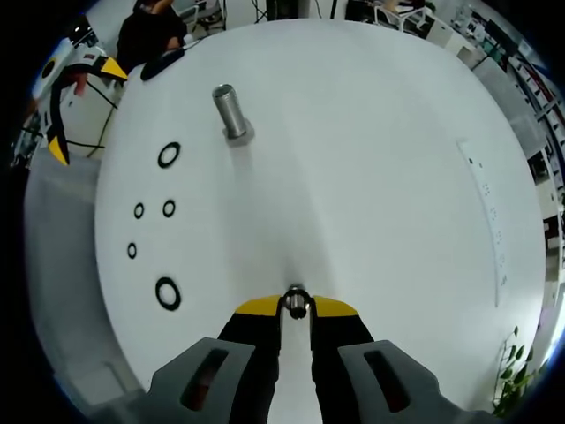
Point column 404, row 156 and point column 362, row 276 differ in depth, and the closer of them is point column 362, row 276.
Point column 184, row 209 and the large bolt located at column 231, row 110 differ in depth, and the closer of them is the large bolt located at column 231, row 110.
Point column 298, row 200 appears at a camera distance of 16.7 centimeters.
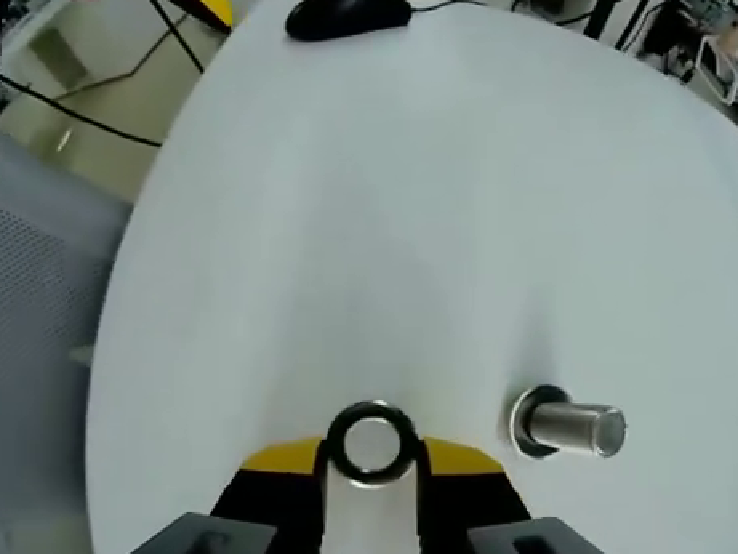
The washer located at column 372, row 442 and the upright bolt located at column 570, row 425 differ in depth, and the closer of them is the upright bolt.
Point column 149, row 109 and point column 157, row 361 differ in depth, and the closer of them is point column 157, row 361.
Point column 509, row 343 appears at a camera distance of 15.9 centimeters.
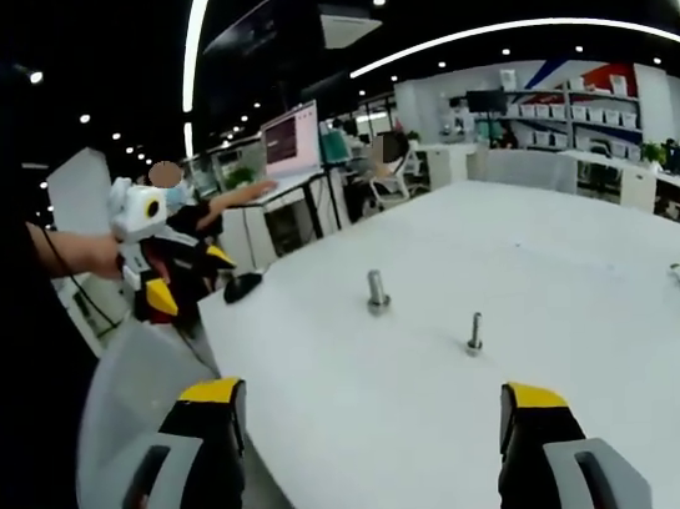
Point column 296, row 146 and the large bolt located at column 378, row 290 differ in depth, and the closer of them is the large bolt located at column 378, row 290.
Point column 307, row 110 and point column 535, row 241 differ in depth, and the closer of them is point column 535, row 241.
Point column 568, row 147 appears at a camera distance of 284.4 centimeters.
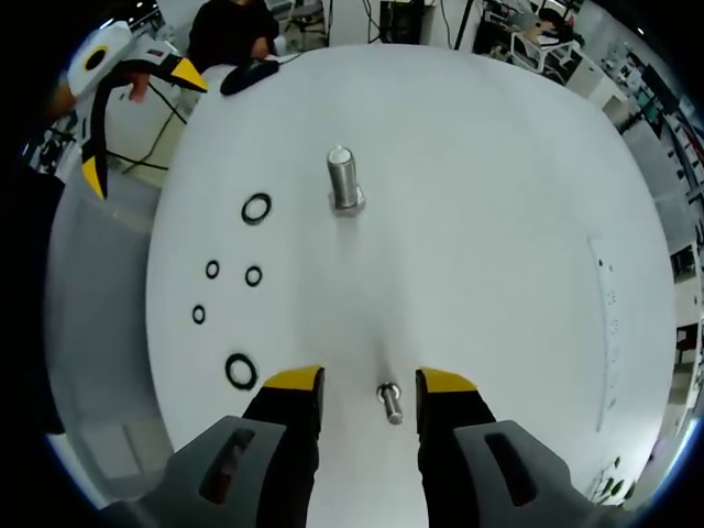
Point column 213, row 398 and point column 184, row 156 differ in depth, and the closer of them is point column 213, row 398.
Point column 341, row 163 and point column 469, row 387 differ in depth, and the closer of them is point column 469, row 387.
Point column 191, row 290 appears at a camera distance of 19.1 centimeters.
